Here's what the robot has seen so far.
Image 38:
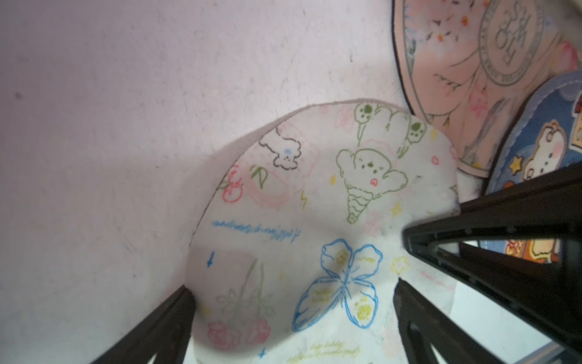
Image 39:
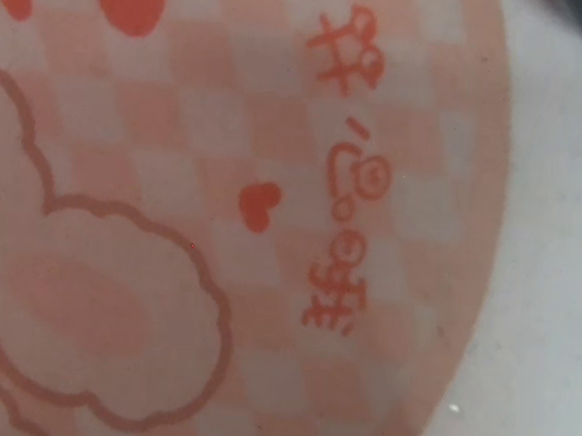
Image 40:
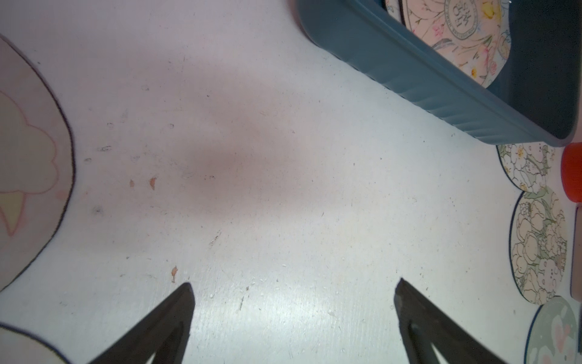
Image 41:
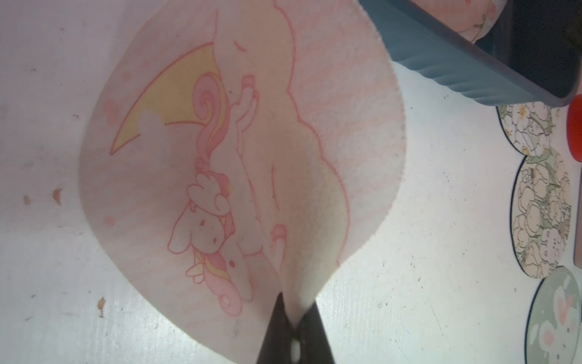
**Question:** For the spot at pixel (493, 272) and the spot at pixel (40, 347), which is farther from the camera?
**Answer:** Looks like the spot at pixel (493, 272).

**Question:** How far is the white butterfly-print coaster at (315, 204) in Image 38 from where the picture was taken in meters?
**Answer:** Its depth is about 0.103 m.

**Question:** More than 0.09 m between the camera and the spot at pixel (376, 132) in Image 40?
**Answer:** yes

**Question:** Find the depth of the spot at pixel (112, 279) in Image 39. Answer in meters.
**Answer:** Approximately 0.095 m.

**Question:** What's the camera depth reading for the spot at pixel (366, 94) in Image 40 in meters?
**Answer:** Looks like 0.216 m.

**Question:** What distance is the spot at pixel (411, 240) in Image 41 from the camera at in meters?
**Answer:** Its depth is about 0.252 m.

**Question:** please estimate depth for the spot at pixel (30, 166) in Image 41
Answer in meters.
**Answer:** 0.128 m.

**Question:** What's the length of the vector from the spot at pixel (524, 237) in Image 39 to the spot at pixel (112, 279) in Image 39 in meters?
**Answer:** Close to 0.071 m.

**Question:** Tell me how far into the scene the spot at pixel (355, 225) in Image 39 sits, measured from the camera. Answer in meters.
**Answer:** It's roughly 0.101 m from the lens.

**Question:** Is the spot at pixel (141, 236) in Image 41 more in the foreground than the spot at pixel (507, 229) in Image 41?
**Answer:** yes

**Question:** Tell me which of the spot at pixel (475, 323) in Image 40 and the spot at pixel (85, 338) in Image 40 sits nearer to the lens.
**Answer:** The spot at pixel (85, 338) in Image 40, I think.

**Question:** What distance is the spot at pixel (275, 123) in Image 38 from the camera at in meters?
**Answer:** Estimated at 0.098 m.

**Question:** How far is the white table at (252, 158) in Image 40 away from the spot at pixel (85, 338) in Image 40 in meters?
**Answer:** Close to 0.154 m.

